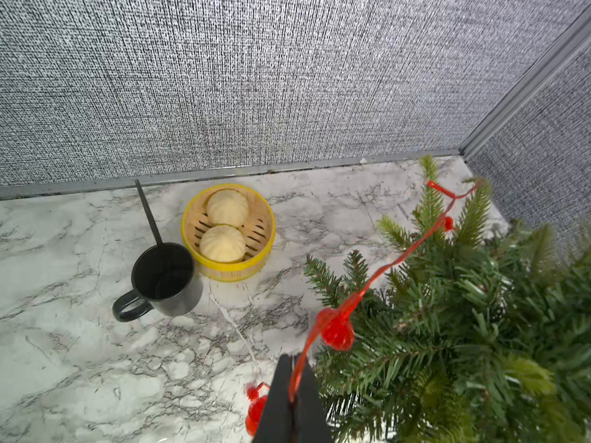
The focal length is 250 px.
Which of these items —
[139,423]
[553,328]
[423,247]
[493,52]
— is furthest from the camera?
[493,52]

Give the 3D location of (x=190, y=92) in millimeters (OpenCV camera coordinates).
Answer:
(-185, -213, 432)

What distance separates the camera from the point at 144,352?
361 millimetres

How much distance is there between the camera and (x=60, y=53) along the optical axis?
33.5cm

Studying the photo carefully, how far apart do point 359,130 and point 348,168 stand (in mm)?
91

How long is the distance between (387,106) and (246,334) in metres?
0.552

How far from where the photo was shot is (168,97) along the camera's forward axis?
1.397 feet

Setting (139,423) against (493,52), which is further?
(493,52)

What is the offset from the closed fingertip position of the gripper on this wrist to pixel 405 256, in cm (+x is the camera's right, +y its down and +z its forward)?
(9.7, -2.4, 12.2)

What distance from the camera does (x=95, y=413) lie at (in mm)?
317

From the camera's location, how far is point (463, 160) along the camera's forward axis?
2.640 ft

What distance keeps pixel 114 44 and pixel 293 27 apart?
0.869ft

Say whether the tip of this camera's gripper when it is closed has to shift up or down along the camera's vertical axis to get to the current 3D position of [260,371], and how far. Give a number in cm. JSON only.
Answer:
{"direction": "down", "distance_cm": 16.9}

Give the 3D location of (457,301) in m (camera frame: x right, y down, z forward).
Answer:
(0.119, 0.055, 0.186)

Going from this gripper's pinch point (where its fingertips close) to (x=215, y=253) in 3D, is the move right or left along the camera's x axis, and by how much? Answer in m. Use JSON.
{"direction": "left", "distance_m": 0.125}

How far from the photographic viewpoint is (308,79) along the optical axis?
1.579 feet

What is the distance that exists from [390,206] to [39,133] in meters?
0.700

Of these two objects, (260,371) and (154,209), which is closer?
(260,371)

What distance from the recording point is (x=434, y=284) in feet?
0.625

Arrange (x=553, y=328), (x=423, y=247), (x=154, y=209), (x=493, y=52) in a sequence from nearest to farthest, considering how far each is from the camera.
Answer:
(x=553, y=328) → (x=423, y=247) → (x=154, y=209) → (x=493, y=52)

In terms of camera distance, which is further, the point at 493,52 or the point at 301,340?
the point at 493,52

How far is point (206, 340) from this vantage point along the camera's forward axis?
0.387m

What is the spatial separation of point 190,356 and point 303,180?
1.308 ft

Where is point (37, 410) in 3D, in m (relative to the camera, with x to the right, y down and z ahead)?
(-0.336, 0.230, 0.305)

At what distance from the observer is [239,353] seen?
1.277 ft

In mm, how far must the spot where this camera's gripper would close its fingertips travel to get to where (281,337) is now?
346

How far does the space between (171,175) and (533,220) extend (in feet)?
2.954
